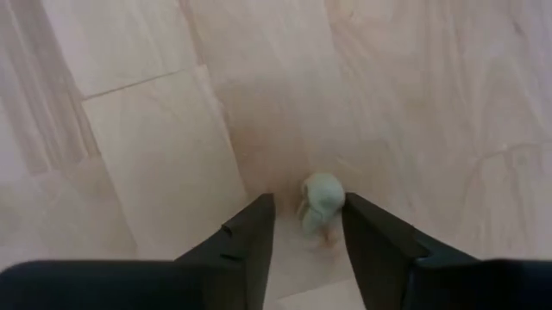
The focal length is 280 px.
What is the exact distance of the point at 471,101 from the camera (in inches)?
4.14

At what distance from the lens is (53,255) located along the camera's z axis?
0.336ft

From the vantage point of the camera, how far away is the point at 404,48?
0.101 meters

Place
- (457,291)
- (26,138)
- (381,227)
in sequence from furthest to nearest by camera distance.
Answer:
(26,138)
(381,227)
(457,291)

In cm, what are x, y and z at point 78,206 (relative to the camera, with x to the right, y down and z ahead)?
(-7.3, 1.9, 10.1)

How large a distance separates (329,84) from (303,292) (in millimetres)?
82

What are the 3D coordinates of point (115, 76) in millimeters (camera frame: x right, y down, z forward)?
(-56, -27, 95)

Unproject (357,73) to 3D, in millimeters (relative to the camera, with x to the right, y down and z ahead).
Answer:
(29, -30, 101)

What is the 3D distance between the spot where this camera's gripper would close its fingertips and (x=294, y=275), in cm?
3.0

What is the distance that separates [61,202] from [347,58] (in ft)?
0.378

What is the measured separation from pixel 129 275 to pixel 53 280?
0.034ft

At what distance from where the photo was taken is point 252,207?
3.55 inches

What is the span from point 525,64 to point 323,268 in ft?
0.360

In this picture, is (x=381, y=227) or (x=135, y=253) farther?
(x=135, y=253)

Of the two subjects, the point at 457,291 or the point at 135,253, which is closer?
the point at 457,291

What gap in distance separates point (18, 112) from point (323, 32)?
0.109m

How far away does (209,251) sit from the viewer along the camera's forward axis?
62mm

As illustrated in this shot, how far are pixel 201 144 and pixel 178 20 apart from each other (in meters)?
0.043

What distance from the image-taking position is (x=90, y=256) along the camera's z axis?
0.340 ft

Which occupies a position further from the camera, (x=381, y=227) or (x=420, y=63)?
(x=420, y=63)

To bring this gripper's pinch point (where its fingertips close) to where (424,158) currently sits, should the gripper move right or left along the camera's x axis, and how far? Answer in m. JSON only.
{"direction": "right", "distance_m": 0.046}

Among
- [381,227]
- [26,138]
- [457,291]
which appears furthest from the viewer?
[26,138]

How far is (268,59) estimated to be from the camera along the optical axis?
0.321 ft

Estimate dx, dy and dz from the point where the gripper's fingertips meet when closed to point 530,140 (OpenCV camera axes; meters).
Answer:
(0.089, -0.024, 0.000)

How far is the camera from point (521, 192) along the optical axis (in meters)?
0.112

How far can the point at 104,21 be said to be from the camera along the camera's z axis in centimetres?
9.2

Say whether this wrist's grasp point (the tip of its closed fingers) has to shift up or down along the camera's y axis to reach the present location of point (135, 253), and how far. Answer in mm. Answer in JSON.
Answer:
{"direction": "down", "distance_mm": 19}
